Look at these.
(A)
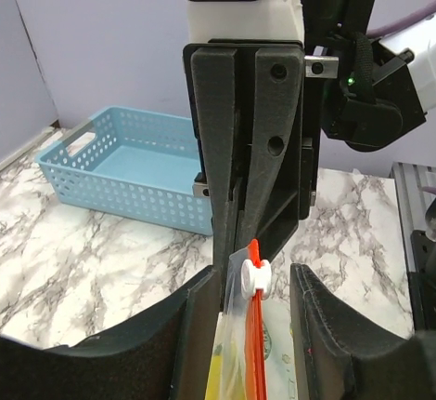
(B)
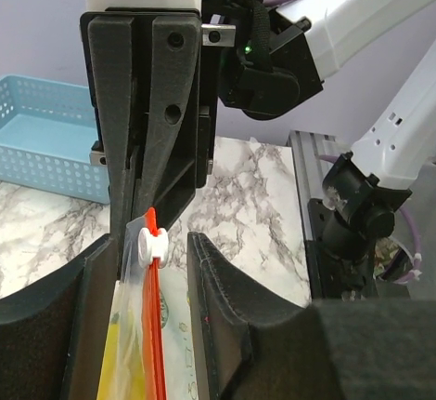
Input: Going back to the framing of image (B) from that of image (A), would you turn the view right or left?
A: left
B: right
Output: B
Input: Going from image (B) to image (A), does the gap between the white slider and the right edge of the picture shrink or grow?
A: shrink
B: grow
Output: A
